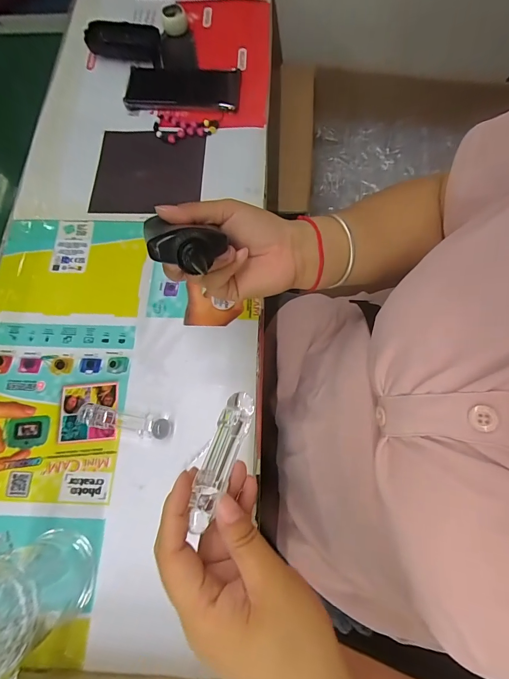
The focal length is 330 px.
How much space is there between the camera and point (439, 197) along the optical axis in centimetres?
33.0

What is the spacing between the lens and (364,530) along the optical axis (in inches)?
12.45

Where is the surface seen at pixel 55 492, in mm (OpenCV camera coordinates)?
(-201, 154, 337)

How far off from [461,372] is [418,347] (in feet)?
0.111

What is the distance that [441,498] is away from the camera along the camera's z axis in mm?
201

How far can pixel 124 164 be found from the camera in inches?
18.91

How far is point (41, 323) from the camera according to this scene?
395 mm

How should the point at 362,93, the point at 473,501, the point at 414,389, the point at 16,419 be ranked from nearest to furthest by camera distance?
the point at 473,501
the point at 414,389
the point at 16,419
the point at 362,93

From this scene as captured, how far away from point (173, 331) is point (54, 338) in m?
0.138

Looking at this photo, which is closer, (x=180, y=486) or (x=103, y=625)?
(x=180, y=486)

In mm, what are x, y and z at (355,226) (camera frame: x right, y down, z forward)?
(89, -100, 295)

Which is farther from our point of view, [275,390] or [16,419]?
[275,390]

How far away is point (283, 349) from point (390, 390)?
259mm

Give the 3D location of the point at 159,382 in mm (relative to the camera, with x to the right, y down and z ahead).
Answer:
(-105, 48, 372)

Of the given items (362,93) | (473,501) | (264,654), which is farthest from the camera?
(362,93)

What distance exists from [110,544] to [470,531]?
0.310 metres

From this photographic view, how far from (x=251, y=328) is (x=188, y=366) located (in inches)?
3.30

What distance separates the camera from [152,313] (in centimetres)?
39.5

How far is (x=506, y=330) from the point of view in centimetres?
18.9

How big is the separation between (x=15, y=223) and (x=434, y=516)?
54.8 cm

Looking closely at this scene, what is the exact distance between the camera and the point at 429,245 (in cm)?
33.4

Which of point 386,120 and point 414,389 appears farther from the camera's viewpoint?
point 386,120

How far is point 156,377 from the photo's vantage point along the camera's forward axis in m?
0.374
